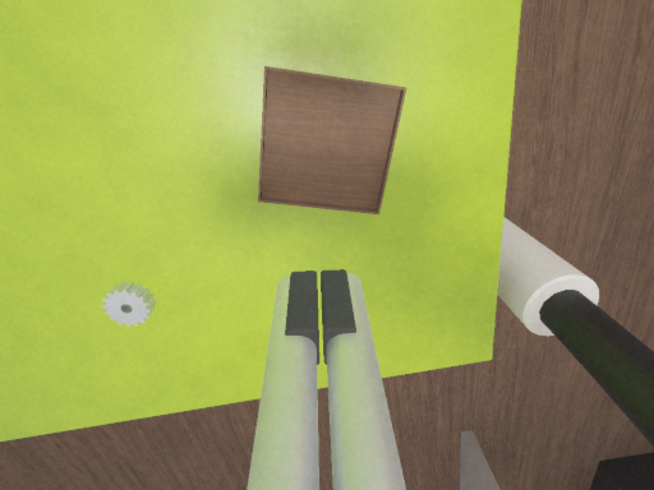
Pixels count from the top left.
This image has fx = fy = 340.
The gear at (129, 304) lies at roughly 364 millimetres from the camera.
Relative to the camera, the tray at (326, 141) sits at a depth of 313 millimetres.
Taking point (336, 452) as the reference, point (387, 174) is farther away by 256 millimetres.
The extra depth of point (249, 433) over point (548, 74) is 757 millimetres.
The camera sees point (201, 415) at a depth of 1828 millimetres.
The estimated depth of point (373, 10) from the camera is 273 millimetres.
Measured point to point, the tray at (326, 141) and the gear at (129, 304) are 270 millimetres apart.
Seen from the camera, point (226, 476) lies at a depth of 2092 millimetres.
